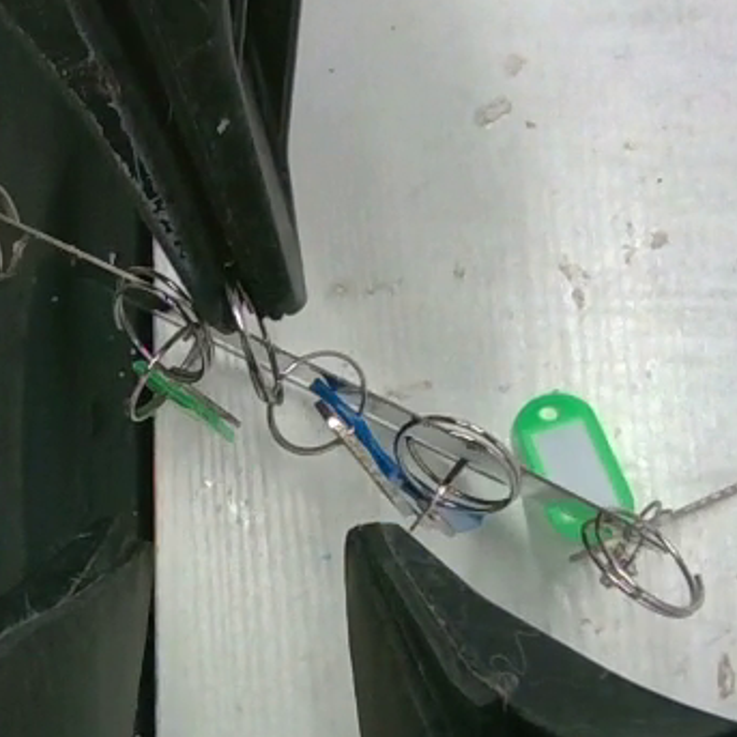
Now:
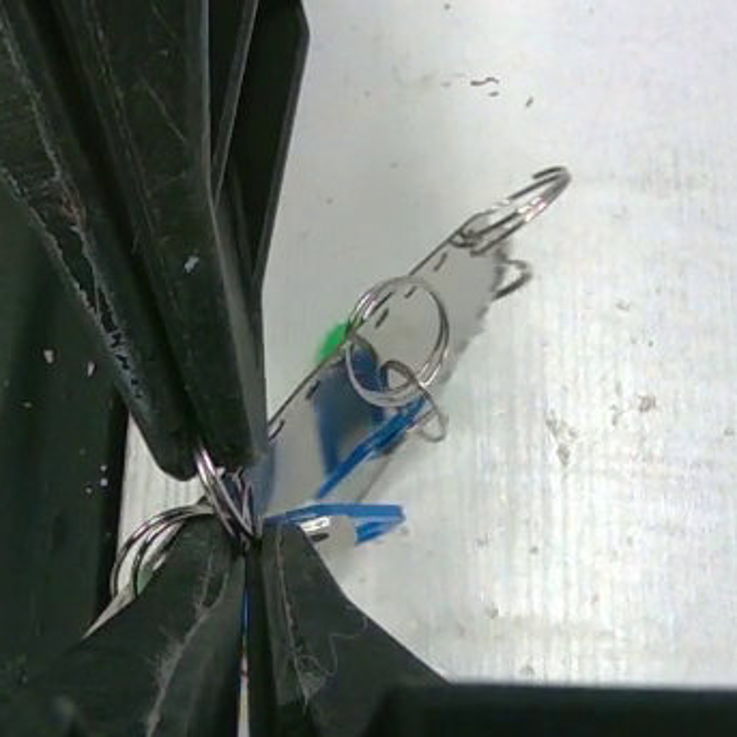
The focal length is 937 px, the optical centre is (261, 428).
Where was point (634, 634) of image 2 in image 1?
[658, 463]
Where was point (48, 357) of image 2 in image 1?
[71, 251]
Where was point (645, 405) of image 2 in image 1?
[657, 241]
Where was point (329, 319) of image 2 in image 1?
[340, 188]
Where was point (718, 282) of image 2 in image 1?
[725, 112]
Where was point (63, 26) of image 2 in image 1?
moved
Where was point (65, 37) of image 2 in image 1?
moved
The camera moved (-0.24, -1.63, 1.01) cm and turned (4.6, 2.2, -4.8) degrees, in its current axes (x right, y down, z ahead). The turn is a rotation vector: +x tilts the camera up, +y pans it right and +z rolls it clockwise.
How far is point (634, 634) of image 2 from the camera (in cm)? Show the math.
Same point in image 1: (658, 463)
Lens distortion: small
With the camera's turn undone = (658, 463) rotated by (-4.6, -2.2, 4.8) degrees = (612, 569)
Parallax in y = 569 - 634 = -65 px
Pixels from centre = 569 - 428 = 141 px
Depth = (focal length × move down - pixels from centre × move ahead) / parallax = (937 × (-1.63) - 141 × 1.01) / (-65) = (-1527.31 - 142.41) / (-65) = -1669.72 / (-65) = 25.7 cm
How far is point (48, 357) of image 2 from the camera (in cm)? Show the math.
Same point in image 1: (71, 251)
Lens distortion: small
With the camera's turn undone = (71, 251) rotated by (-4.6, -2.2, 4.8) degrees = (48, 310)
Parallax in y = 310 - 357 = -47 px
Pixels from centre = 310 - 428 = -118 px
Depth = (focal length × move down - pixels from centre × move ahead) / parallax = (937 × (-1.63) - (-118) × 1.01) / (-47) = (-1527.31 - (-119.18)) / (-47) = -1408.13 / (-47) = 30.0 cm
